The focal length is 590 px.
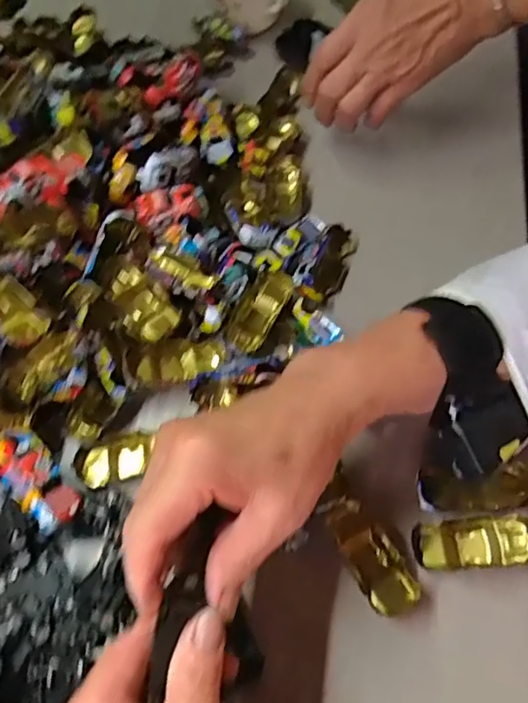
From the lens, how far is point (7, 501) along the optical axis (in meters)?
0.329

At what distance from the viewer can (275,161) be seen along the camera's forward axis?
479mm

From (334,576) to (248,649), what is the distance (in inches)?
2.37

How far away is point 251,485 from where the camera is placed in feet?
0.827

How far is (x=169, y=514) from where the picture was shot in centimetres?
23.9

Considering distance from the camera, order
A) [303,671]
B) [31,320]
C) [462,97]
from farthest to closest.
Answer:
[462,97]
[31,320]
[303,671]

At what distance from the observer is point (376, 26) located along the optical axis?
1.368ft

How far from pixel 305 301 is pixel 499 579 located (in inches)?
8.23

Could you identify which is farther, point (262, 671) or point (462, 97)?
point (462, 97)

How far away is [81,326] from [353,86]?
271 millimetres

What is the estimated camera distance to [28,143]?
0.383 meters

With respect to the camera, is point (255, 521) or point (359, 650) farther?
point (359, 650)

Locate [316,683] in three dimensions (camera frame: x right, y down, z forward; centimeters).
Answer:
(2.7, 17.4, 30.1)

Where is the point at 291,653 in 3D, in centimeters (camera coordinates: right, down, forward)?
(1.5, 16.1, 30.7)

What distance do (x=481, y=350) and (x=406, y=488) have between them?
0.099 meters

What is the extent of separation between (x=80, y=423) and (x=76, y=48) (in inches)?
16.33

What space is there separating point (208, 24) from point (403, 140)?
21.0cm

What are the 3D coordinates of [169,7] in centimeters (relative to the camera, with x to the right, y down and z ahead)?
(-13.3, -48.2, 84.2)

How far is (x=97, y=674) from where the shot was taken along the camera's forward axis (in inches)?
9.23

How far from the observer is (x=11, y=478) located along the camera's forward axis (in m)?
0.326

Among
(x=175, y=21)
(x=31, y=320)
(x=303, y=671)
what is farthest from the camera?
(x=175, y=21)

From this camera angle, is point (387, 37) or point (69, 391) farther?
point (387, 37)

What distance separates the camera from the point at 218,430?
0.819 ft
